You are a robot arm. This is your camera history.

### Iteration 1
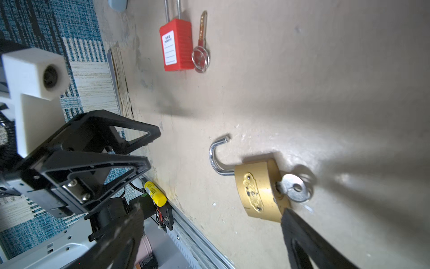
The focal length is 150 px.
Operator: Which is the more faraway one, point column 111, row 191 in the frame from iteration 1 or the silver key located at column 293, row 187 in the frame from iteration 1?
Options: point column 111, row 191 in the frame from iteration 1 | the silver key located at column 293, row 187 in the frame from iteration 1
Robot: point column 111, row 191 in the frame from iteration 1
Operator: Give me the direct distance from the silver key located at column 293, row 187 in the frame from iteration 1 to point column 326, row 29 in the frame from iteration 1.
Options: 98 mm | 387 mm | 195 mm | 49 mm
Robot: 98 mm

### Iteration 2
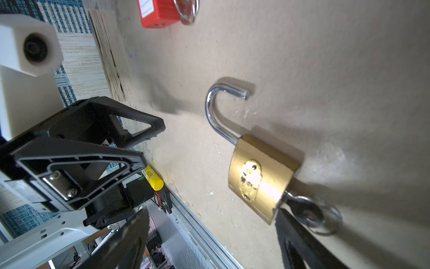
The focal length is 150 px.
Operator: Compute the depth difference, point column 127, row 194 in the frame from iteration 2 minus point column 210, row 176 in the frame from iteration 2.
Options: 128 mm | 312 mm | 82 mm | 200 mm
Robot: 200 mm
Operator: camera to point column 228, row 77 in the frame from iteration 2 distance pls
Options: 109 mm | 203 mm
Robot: 109 mm

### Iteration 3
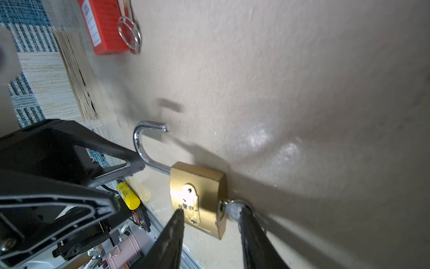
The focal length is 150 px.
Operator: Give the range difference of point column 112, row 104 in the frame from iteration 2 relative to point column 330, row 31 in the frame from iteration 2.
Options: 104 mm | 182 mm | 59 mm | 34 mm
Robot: 104 mm

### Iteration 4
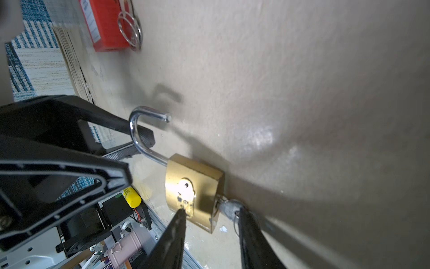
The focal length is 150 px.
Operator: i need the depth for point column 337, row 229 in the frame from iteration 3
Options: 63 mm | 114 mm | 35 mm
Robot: 63 mm
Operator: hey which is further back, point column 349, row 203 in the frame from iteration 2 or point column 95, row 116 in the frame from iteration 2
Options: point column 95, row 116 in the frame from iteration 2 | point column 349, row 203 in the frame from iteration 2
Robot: point column 95, row 116 in the frame from iteration 2
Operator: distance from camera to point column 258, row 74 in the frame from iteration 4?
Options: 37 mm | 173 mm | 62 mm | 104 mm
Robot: 62 mm
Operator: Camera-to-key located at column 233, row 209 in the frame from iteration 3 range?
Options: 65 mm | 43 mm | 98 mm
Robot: 98 mm
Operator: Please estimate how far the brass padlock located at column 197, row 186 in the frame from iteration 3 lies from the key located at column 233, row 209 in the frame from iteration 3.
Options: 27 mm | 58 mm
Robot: 27 mm
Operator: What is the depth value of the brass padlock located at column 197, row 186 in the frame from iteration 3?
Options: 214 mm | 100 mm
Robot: 100 mm
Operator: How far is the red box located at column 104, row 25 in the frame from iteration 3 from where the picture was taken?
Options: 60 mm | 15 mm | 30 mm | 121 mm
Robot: 121 mm
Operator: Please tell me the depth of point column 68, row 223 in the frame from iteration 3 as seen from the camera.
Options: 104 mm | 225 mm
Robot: 104 mm
